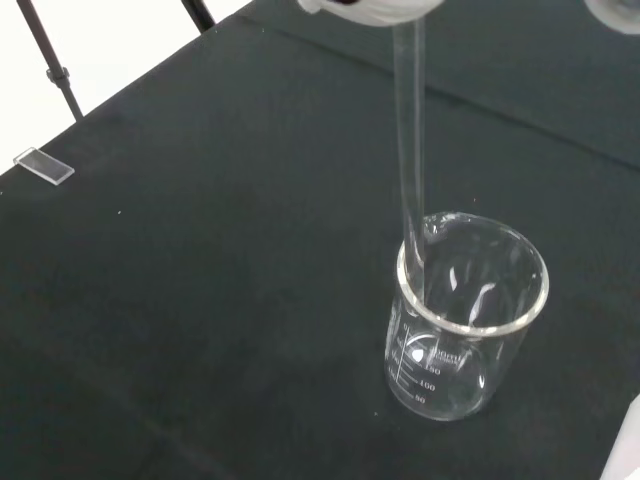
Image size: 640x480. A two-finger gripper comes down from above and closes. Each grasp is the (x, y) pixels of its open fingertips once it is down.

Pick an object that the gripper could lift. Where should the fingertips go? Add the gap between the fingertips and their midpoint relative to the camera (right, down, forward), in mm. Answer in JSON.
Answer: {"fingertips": [[372, 272], [554, 334]], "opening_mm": 90, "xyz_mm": [67, 30, 298]}

